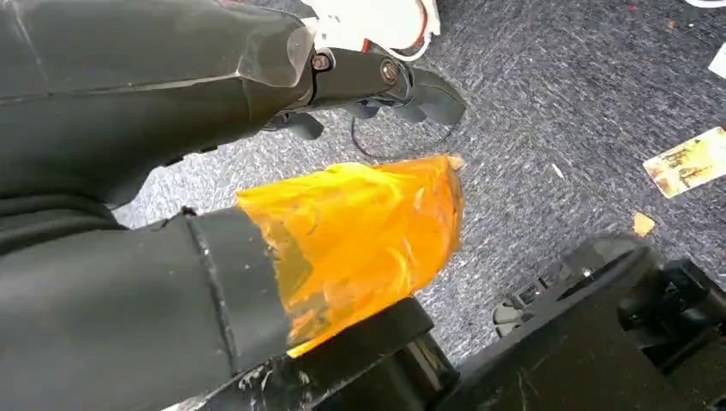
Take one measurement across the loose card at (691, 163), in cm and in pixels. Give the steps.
Actual span ≈ 5.9 cm
Endpoints: (681, 143), (702, 184)
Span in pixels = √((702 - 681)² + (184 - 143)²) = 46 px
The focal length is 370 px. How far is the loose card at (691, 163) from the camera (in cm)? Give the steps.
Distance = focal length × actual span / span in pixels = 370 × 5.9 / 46 = 47.5 cm
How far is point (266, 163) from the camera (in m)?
0.983
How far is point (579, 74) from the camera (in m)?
0.556
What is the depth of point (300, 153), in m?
0.906
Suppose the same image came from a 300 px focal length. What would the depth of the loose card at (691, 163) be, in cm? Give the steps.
Distance = focal length × actual span / span in pixels = 300 × 5.9 / 46 = 38.5 cm
